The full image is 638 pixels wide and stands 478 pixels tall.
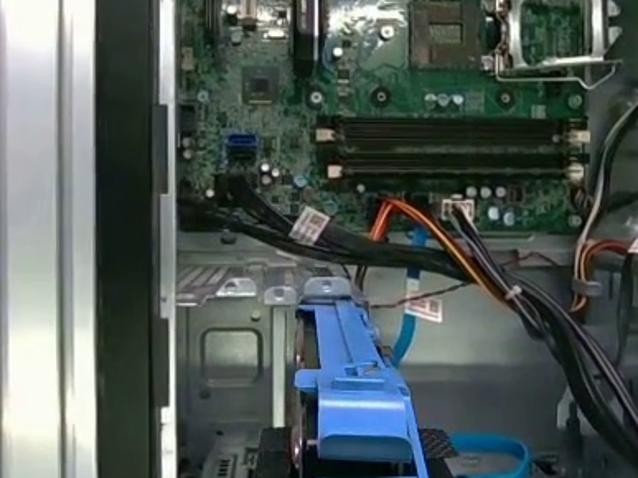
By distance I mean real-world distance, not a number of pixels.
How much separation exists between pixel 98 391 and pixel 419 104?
0.249m

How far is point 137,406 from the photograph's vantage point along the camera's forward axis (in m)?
0.230

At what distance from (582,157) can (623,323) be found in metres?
0.101

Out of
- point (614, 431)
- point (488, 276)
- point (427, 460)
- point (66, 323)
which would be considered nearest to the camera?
point (427, 460)

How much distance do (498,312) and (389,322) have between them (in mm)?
98

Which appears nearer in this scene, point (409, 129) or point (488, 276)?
point (488, 276)

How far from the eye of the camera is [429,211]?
0.376 metres

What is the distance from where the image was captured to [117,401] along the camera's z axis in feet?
0.752

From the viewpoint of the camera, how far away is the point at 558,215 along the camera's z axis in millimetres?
398

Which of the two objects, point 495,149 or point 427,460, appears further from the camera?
point 495,149

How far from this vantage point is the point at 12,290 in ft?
1.302

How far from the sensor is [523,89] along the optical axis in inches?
15.41

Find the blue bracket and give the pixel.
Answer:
[361, 437]

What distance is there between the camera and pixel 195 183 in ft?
1.245

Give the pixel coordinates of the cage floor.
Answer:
(231, 366)

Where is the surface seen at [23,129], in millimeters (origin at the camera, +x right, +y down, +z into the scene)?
(-180, -67, 392)

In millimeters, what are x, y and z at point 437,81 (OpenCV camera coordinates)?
(71, -94, 388)

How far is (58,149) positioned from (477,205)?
255 mm

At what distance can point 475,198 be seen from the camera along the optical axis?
389mm
